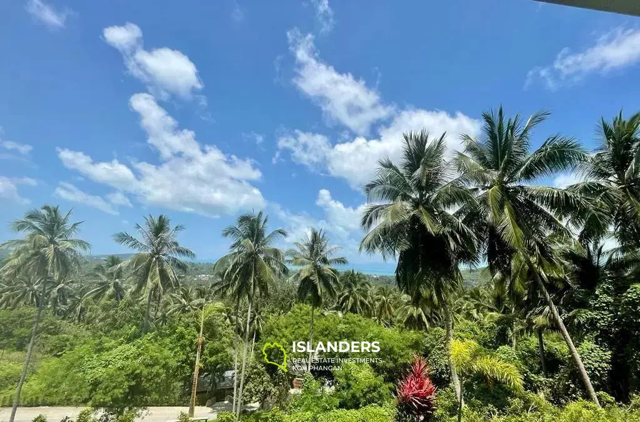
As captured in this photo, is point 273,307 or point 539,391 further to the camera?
point 273,307

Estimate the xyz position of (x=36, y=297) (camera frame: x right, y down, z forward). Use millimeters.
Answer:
(-14421, 4420, 15648)

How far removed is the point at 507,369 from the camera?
876 cm

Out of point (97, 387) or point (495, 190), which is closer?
point (495, 190)

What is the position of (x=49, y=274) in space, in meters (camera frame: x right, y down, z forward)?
(-12.82, 2.99, 14.59)

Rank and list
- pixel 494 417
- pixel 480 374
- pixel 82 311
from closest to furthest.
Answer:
pixel 494 417 → pixel 480 374 → pixel 82 311

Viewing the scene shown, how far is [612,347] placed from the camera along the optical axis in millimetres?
9828

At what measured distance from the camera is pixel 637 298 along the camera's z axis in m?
8.84

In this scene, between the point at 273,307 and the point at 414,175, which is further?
the point at 273,307

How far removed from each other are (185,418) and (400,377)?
1012cm

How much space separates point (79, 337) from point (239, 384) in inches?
355

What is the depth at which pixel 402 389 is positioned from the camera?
11.7 metres

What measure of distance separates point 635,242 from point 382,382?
442 inches

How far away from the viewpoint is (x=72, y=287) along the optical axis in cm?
2344

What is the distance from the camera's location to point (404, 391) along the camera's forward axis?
11.5 meters

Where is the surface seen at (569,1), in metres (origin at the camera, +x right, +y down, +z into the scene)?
(0.83, -0.70, 1.03)

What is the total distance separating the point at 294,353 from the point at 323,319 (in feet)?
8.79

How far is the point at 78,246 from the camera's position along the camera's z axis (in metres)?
14.8

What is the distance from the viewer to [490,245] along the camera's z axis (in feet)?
37.2

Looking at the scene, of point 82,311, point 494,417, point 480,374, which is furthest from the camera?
point 82,311

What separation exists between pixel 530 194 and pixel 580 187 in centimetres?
162

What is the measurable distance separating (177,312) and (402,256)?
67.2 feet

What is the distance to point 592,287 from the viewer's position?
11.7 meters
